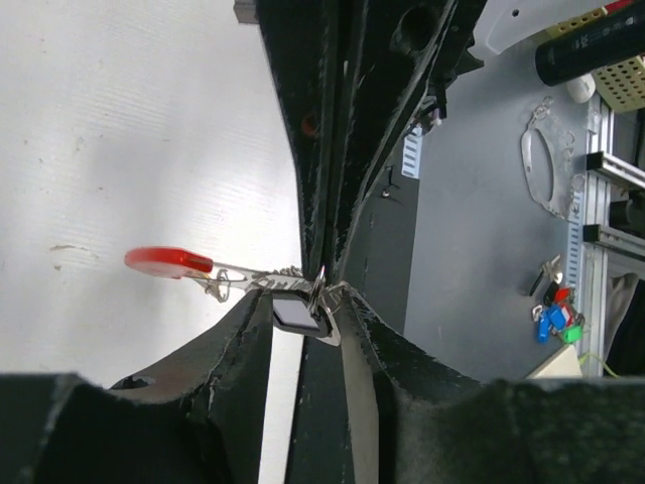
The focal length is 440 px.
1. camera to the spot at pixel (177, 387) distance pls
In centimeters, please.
~6.8 cm
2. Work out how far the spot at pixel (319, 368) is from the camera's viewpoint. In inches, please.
~18.1 in
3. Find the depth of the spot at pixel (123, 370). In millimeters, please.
~363 mm
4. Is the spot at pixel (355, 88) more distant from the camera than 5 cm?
yes
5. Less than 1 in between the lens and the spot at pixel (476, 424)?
no
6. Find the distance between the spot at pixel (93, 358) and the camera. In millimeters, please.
~351 mm
